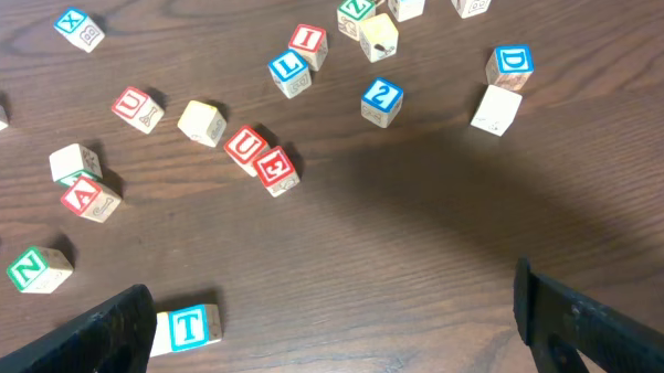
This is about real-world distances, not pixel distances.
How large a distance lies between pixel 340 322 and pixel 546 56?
0.332 m

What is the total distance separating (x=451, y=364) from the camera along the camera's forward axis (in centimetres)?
28.4

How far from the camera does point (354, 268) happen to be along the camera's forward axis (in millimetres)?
313

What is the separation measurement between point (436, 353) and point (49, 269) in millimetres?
335

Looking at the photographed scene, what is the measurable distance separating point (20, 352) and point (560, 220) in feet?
1.169

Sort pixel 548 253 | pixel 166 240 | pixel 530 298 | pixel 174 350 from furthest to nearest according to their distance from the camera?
pixel 166 240, pixel 548 253, pixel 174 350, pixel 530 298

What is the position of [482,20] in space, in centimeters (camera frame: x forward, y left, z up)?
(38.7, -16.3, 18.0)

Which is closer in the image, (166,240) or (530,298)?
(530,298)

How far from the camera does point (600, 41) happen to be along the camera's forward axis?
0.367m

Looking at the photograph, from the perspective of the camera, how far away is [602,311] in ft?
0.232

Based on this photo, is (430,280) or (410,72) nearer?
(430,280)

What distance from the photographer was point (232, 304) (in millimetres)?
311

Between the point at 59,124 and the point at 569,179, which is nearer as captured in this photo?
the point at 569,179

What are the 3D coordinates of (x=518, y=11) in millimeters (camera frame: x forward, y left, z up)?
(387, -203, 190)

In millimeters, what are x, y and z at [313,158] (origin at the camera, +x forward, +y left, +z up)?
(349, 18, 27)

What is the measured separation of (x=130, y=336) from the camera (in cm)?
8.3

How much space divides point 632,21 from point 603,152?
0.160 m

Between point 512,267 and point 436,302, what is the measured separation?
0.071m

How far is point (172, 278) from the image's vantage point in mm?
323

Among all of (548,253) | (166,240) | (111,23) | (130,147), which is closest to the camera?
(548,253)

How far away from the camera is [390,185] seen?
334 mm

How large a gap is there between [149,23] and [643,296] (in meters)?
0.565

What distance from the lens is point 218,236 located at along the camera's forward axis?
1.088ft
